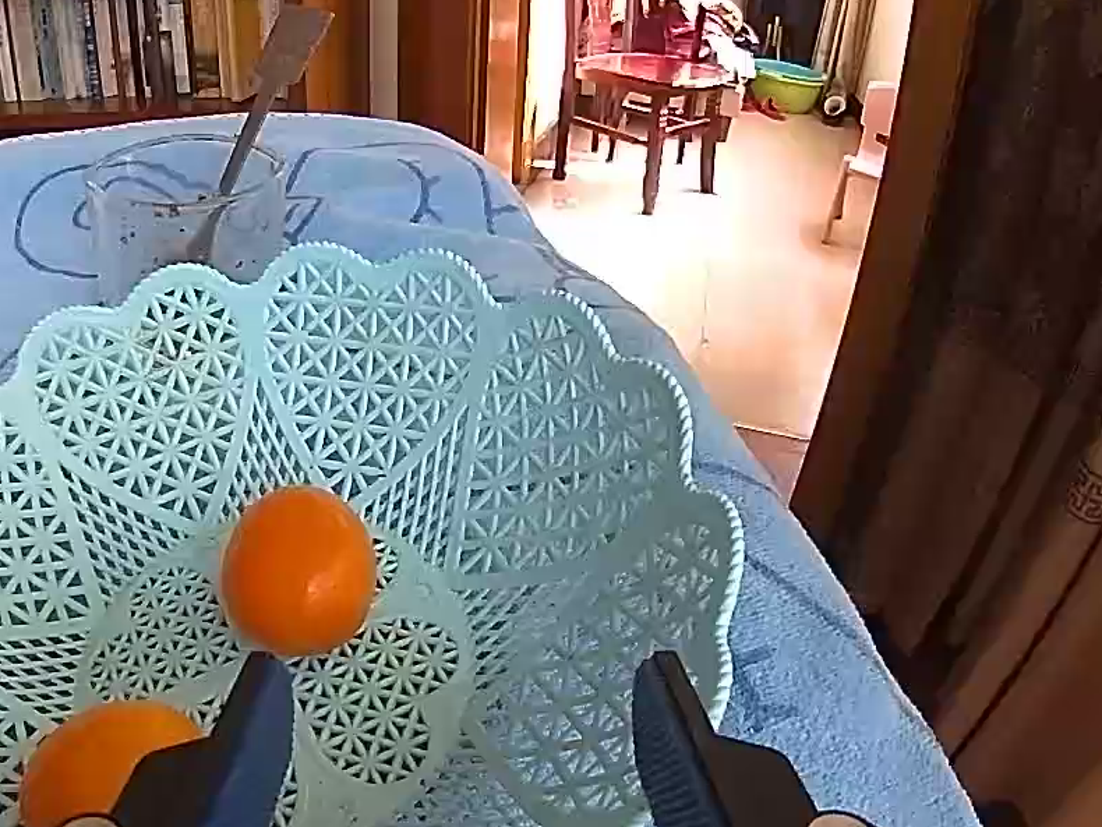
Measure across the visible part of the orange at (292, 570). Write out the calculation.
Real size ≈ 3.6 cm
Edge pixels: (224, 557), (374, 587)
Size in the image = √((374 − 224)² + (587 − 557)²) = 153 px
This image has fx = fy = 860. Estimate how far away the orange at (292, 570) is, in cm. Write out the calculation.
Distance = focal length × real size / size in the image = 860 × 3.6 / 153 = 20.2 cm
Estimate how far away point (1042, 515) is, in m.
0.753
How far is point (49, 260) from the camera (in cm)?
37.8
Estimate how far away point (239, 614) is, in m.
0.196
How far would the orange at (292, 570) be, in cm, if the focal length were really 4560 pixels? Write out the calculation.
Distance = focal length × real size / size in the image = 4560 × 3.6 / 153 = 107.3 cm
